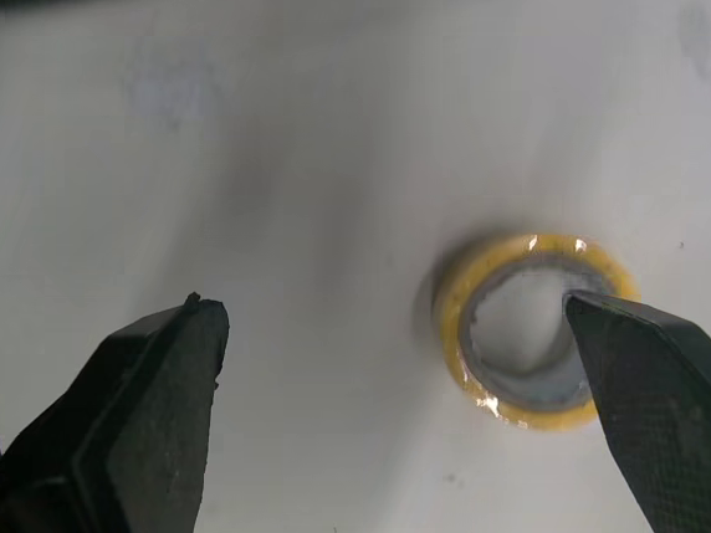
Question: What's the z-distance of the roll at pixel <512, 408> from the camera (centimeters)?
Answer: 11.5 cm or so.

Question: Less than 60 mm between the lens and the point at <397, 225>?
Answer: No.

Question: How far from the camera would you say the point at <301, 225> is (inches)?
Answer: It's roughly 4.6 in from the lens.

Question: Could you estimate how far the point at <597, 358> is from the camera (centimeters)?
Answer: Maybe 8.9 cm.

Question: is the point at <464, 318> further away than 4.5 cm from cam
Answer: Yes.

